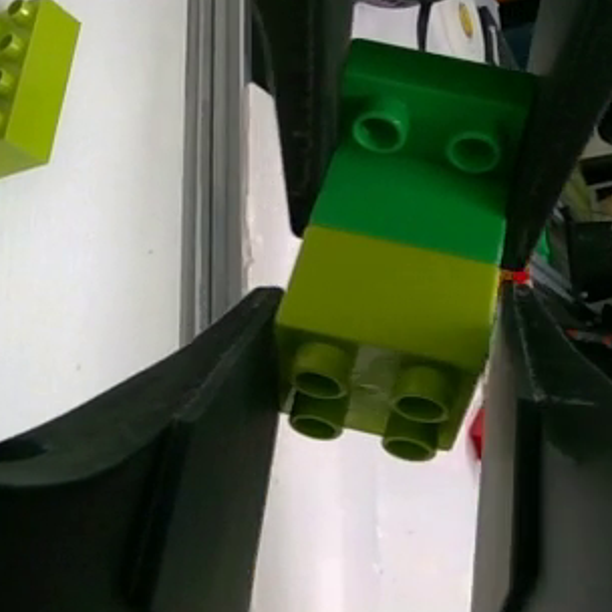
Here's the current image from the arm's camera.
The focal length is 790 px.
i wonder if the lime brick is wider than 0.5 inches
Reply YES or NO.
YES

